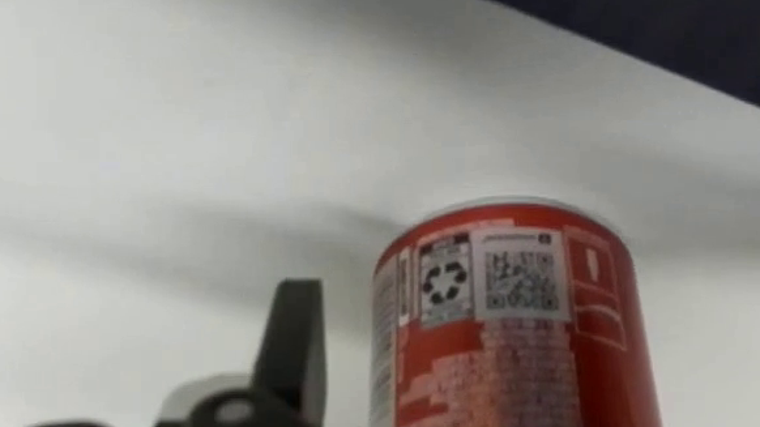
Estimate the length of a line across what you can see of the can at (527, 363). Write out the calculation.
Physical size: about 5.6 cm
Edges: (371, 383), (646, 349)
Apparent size = sqrt((646 - 371)^2 + (383 - 349)^2) = 277 px
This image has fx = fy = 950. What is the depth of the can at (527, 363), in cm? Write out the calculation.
Depth = focal length * physical size / apparent size = 950 * 5.6 / 277 = 19.2 cm
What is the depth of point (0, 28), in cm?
16.9
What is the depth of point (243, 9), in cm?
16.5
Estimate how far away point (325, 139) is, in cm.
18.6
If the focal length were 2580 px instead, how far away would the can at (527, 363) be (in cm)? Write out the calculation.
Depth = focal length * physical size / apparent size = 2580 * 5.6 / 277 = 52.2 cm
